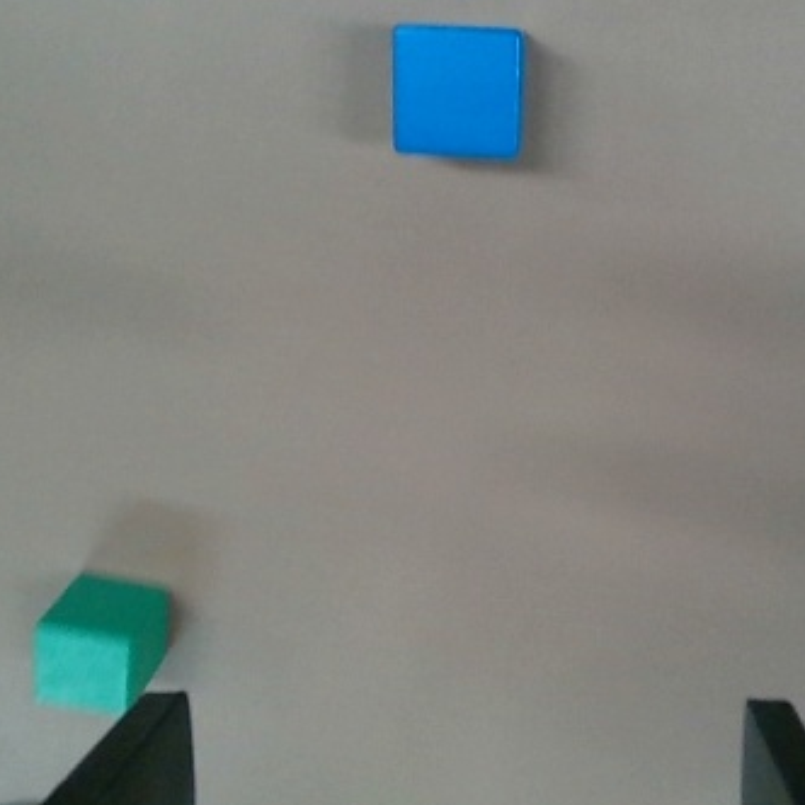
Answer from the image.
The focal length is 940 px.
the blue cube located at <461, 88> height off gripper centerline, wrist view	up by 148 millimeters
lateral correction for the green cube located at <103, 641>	left
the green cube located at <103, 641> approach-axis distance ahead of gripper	299 millimeters
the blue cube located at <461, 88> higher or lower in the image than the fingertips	higher
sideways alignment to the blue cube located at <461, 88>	left by 17 millimeters
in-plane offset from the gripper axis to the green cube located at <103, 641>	left by 207 millimeters, then down by 107 millimeters
